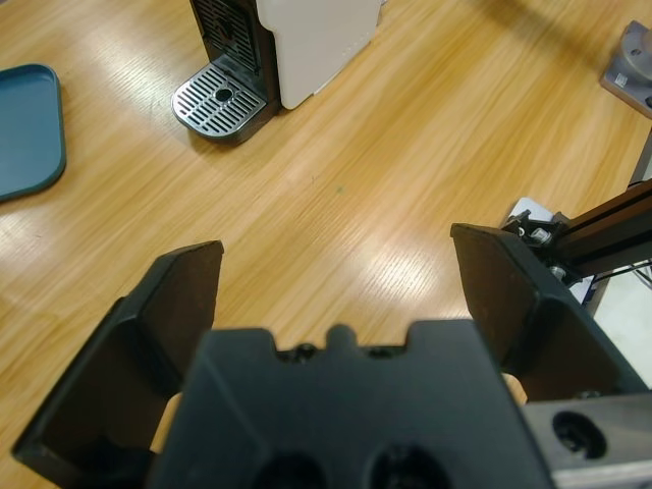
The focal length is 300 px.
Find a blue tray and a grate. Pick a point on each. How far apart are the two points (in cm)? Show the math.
Blue tray: at (33, 143), depth ≈ 31.5 cm
Grate: at (211, 102), depth ≈ 32.1 cm
Difference in the image plane ≈ 19.7 cm
Depth difference = 32.1 − 31.5 = 0.6 cm
Total distance = √(difference in the image plane² + depth difference²) = √(19.7² + 0.6²) = 19.7 cm
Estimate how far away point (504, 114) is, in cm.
38.8
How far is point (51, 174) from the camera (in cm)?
29.6
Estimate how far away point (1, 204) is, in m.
0.295
